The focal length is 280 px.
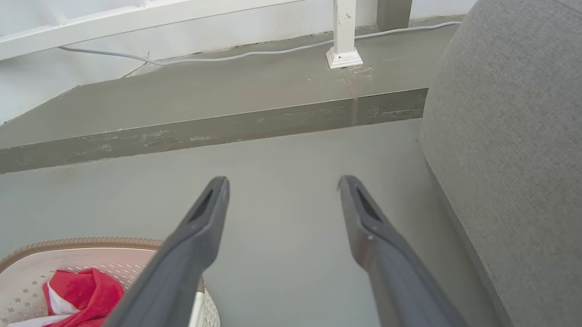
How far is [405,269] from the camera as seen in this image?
7.1 centimetres

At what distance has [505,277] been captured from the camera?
253mm

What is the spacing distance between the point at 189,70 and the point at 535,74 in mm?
709

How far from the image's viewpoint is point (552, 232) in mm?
199

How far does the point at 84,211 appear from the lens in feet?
1.74

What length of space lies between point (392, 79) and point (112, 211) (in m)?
0.62

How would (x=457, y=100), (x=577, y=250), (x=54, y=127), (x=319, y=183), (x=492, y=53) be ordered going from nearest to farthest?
(x=577, y=250) < (x=492, y=53) < (x=457, y=100) < (x=319, y=183) < (x=54, y=127)

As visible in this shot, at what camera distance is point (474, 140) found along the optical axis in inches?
10.80

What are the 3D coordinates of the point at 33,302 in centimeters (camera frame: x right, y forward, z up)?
(-31.8, 31.4, -17.3)

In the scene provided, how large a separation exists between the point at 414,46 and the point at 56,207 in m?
0.87

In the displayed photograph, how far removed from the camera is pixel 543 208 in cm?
20.5

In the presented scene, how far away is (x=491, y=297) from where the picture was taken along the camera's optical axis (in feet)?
0.98

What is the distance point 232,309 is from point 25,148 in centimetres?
62.3

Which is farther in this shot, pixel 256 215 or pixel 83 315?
pixel 256 215

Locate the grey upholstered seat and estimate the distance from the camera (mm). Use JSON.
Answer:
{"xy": [535, 157], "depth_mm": 209}

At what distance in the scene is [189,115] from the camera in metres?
0.58

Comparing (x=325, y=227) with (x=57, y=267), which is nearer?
(x=57, y=267)

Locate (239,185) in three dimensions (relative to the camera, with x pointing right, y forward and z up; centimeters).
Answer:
(-9.8, 52.8, -4.1)
